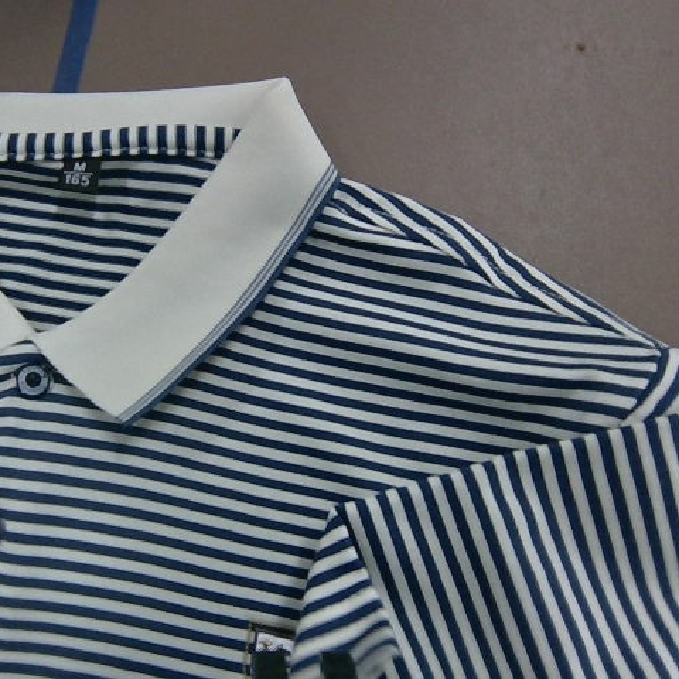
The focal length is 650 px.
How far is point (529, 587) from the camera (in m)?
0.183
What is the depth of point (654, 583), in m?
0.182
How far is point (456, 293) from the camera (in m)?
0.214
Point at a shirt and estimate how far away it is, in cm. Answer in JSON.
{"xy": [164, 399], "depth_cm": 21.8}
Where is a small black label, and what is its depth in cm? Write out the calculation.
Pixel: (79, 176)
Endpoints: (63, 170), (99, 176)
Apparent size = √((99 − 63)² + (176 − 170)²) = 36 px
Physical size ≈ 1.3 cm
Distance from the camera = focal length × physical size / apparent size = 650 × 1.3 / 36 = 23.5 cm
